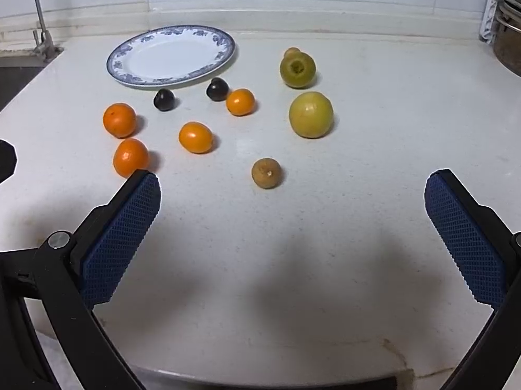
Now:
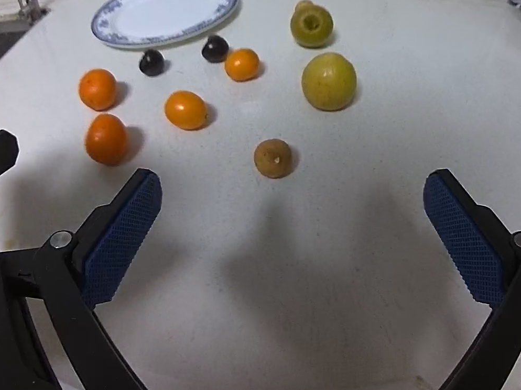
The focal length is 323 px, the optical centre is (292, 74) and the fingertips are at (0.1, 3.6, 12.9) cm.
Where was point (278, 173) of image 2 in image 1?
[270, 184]
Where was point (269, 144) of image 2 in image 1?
[263, 162]
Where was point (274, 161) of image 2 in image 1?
[267, 174]
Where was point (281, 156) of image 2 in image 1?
[273, 170]
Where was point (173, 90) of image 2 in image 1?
[185, 121]
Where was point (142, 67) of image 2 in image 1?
[156, 103]
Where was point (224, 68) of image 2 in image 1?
[225, 105]
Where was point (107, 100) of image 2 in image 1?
[128, 129]
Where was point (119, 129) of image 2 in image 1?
[143, 151]
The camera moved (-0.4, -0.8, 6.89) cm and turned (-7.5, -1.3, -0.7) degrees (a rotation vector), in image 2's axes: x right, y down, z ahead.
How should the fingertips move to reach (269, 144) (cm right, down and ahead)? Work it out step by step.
In image 1: (263, 162)
Lens distortion: too large to triangulate
Estimated depth ≈ 22.3 cm
Right of the camera = (x − centre x) × depth ÷ focal length = (269 − 292) × 22.3 ÷ 323 = -1.6 cm
Down from the camera = (y − centre y) × depth ÷ focal length = (144 − 74) × 22.3 ÷ 323 = 4.8 cm
Offset = (right, down, depth) − fingertips = (-1.6, 4.8, 22.3) − (0.1, 3.6, 12.9) = (-1.7, 1.2, 9.4) cm
Between the fingers? no
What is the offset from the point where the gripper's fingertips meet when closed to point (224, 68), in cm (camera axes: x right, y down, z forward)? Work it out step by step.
In image 1: (225, 105)
Lens distortion: small
Without the rotation = (225, 105) rotated by (7.5, 1.3, 0.7) degrees = (233, 62)
Shift in x = 233 − 224 = 9 px, too small to triangulate
Estimated depth ≈ 31.4 cm
Right of the camera ≈ -6.8 cm
Down from the camera ≈ -0.6 cm
Offset = (right, down, depth) − fingertips = (-6.8, -0.6, 31.4) − (0.1, 3.6, 12.9) = (-6.9, -4.2, 18.5) cm
Between the fingers? no
